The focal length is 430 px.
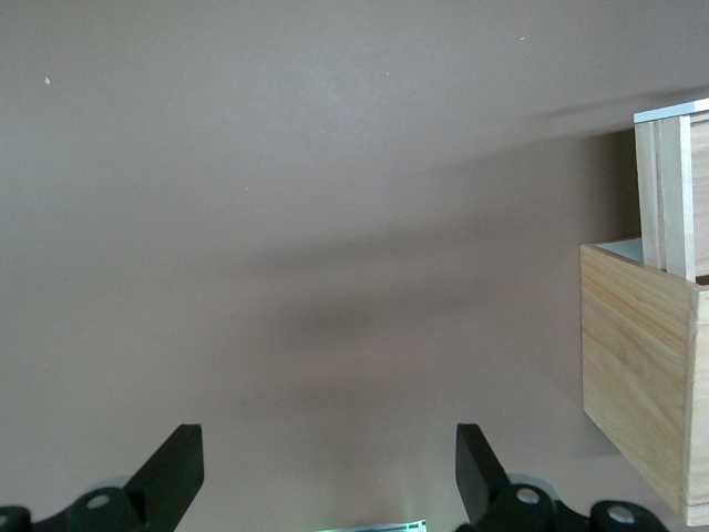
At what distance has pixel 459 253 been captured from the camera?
567 mm

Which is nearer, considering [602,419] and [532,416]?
[602,419]

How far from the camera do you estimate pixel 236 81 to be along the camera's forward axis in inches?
19.96

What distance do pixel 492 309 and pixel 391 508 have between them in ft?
1.18

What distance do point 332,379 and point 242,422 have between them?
0.494ft

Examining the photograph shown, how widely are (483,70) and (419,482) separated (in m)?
0.59

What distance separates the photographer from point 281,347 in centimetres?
59.7

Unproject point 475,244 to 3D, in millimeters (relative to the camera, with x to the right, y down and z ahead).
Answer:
(155, -35, 565)

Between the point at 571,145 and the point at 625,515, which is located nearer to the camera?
the point at 625,515

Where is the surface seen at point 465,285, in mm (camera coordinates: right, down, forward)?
(146, 20, 581)

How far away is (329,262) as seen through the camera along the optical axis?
1.864 ft

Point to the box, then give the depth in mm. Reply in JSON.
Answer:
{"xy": [643, 377], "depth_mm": 473}

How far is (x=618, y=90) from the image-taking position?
517mm

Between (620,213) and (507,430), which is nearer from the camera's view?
(620,213)

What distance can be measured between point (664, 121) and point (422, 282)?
310mm

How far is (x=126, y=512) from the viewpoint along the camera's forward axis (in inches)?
3.94

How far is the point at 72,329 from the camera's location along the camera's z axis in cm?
58.5

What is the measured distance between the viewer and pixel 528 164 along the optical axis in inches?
21.17
